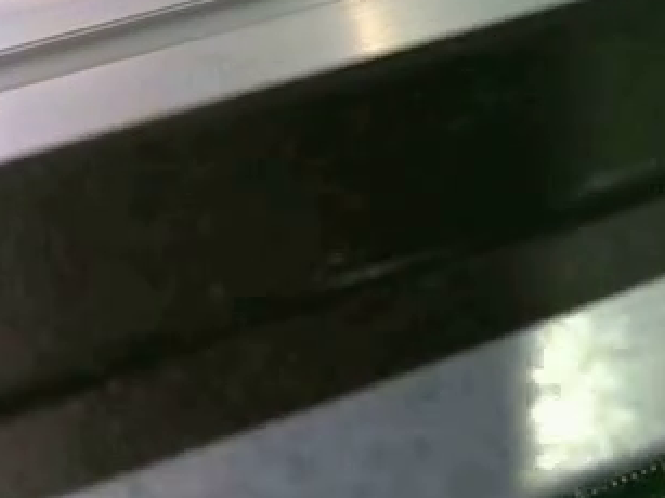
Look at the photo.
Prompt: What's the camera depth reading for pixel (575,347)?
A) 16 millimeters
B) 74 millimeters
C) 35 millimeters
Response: C

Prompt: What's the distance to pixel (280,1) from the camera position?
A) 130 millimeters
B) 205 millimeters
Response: B

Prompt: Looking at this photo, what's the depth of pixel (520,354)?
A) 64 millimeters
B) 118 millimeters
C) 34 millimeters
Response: C

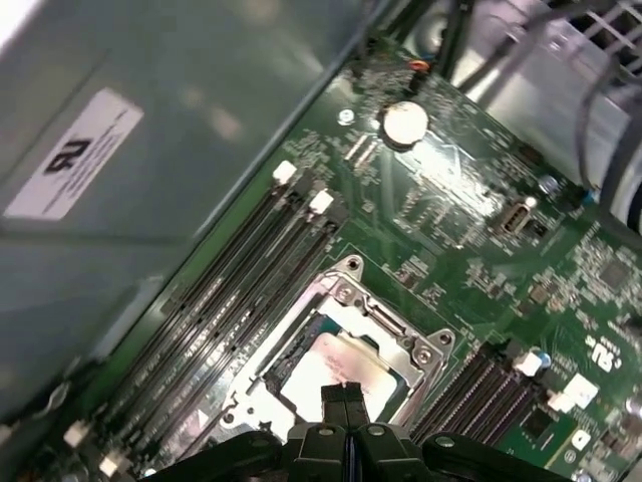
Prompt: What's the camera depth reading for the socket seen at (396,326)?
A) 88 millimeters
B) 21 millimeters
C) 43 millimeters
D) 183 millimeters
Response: D

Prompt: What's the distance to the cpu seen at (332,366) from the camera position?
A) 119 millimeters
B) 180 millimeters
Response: B

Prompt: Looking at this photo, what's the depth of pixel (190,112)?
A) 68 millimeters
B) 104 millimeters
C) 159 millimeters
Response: B

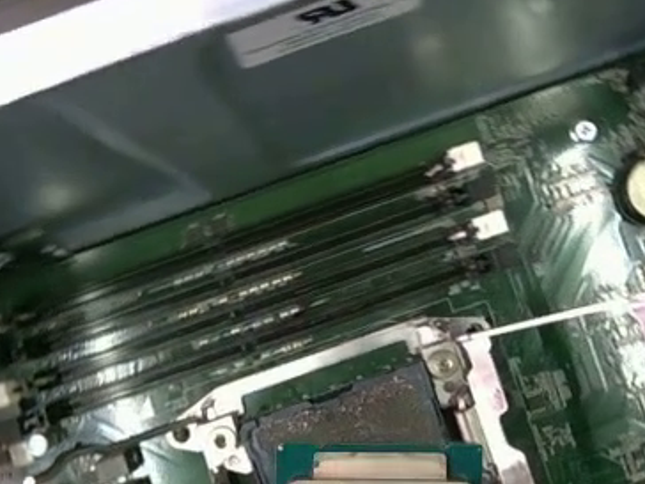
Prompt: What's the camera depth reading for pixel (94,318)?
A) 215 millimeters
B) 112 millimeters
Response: A

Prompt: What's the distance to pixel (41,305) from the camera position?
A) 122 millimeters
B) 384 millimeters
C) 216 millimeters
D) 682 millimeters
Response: C

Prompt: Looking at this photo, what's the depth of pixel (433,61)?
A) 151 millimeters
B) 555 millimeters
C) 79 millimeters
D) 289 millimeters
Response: A

